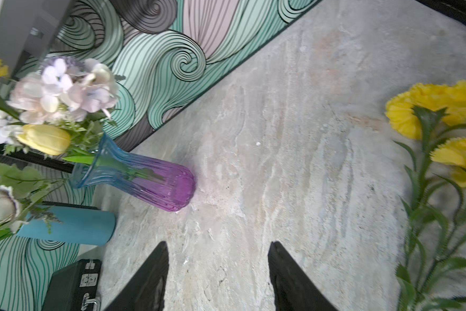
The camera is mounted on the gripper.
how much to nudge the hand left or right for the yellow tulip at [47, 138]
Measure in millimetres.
206 millimetres left, approximately.
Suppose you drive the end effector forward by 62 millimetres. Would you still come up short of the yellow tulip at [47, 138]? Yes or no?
Yes
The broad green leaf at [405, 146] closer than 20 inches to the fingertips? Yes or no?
Yes
